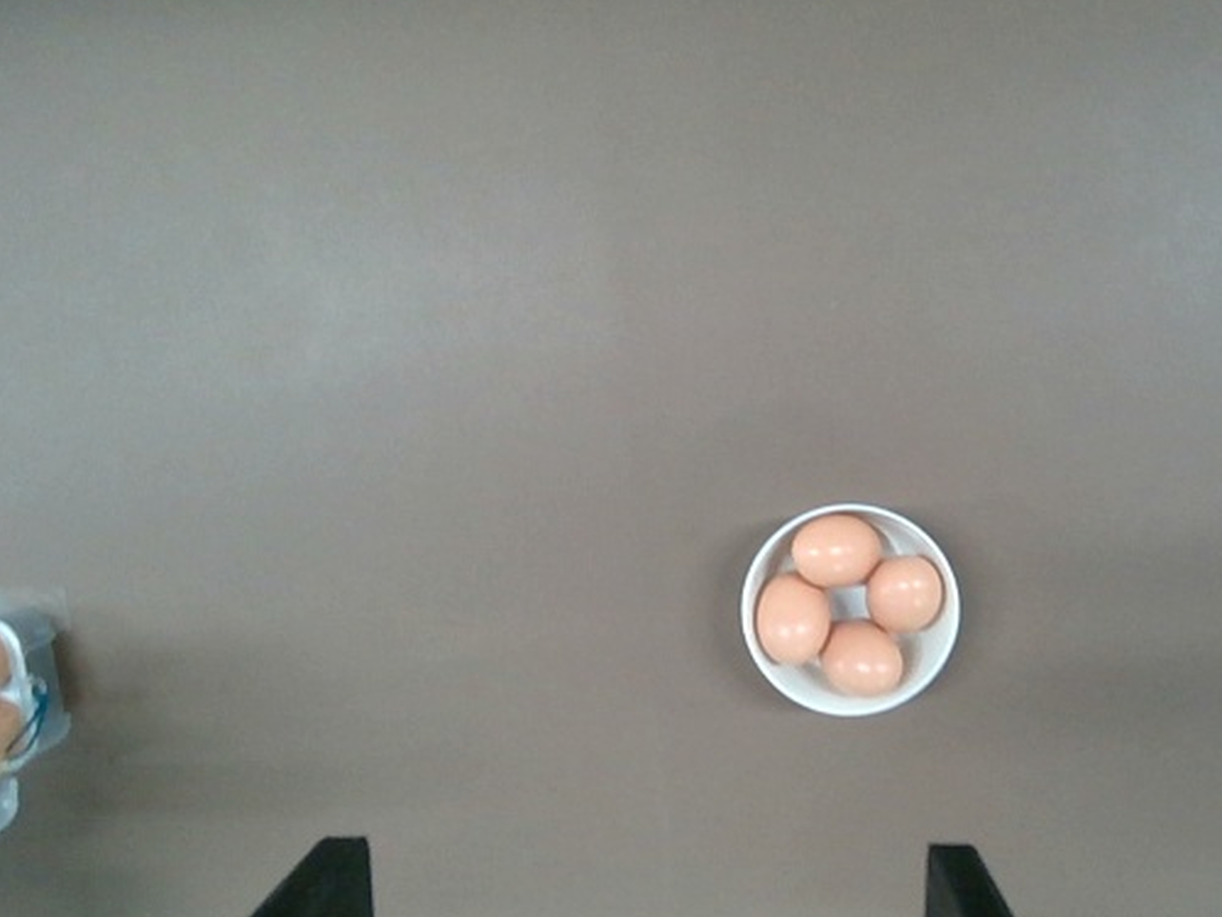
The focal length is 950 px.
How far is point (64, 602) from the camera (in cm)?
60.5
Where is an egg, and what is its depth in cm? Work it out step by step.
Pixel: (793, 607)
Edge pixels: (793, 575), (793, 663)
Size in the image = 663 - 575 = 88 px
Real size: about 4.8 cm
Distance = focal length * real size / size in the image = 950 * 4.8 / 88 = 51.8 cm
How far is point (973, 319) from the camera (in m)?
0.539
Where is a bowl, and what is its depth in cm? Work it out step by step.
Pixel: (927, 649)
Edge pixels: (741, 610), (959, 610)
Size in the image = 959 - 741 = 218 px
Real size: about 12.2 cm
Distance = focal length * real size / size in the image = 950 * 12.2 / 218 = 53.2 cm
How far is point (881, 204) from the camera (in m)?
0.533
